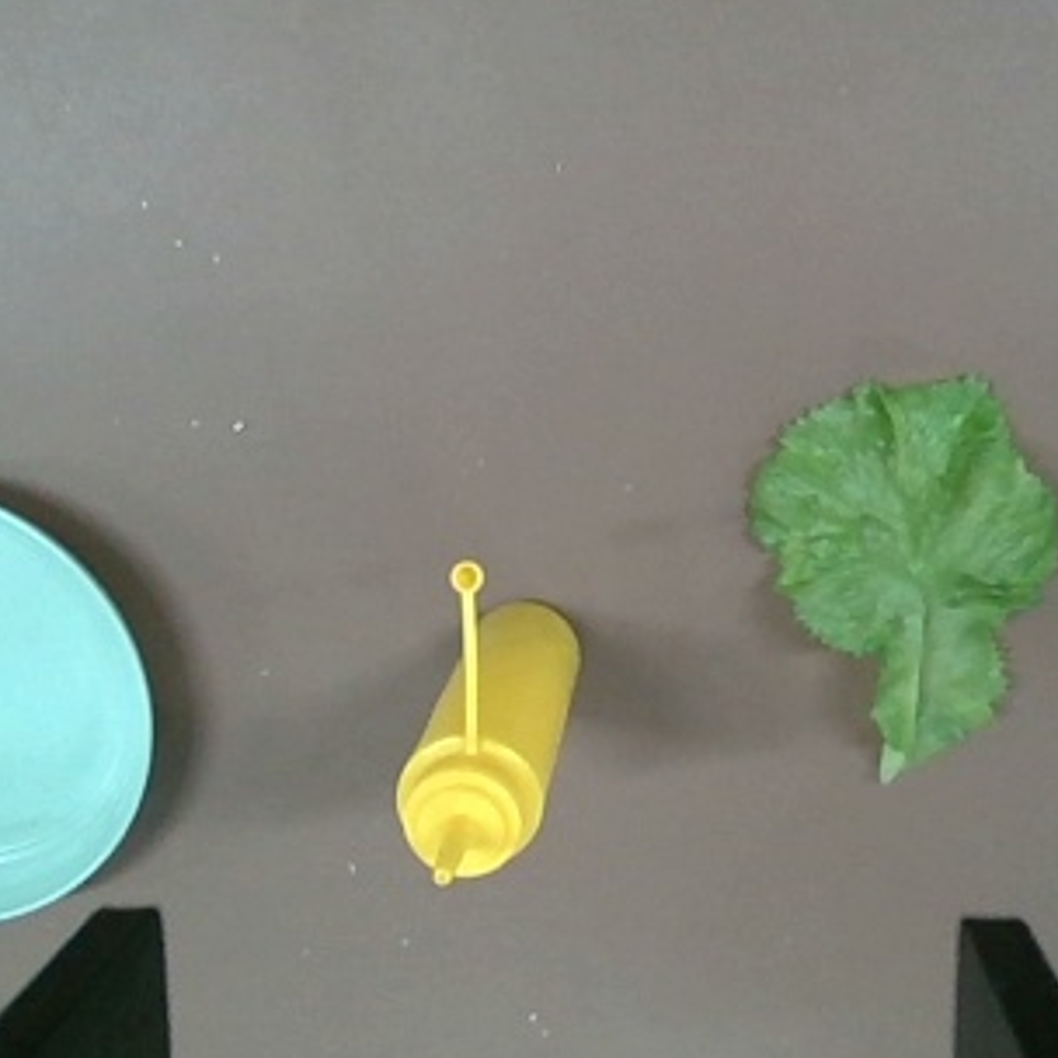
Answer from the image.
(1) Does the green lettuce leaf stay within the width that fits between gripper fingers opened to 8.6 cm? Format: JSON
Solution: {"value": false}
(2) The direction from the green lettuce leaf to the yellow squeeze bottle in the image: down or up? Format: JSON
Solution: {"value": "down"}
(3) Which way does the green lettuce leaf need to move, left or right, to be horizontally centred in the photo? Format: JSON
Solution: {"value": "left"}
(4) To bring the green lettuce leaf to the yellow squeeze bottle, should the robot move it toward the left or the right side of the image? Format: JSON
Solution: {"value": "left"}
(5) To be at the green lettuce leaf, must the yellow squeeze bottle go farther from the camera or closer to it? Format: JSON
Solution: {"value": "farther"}
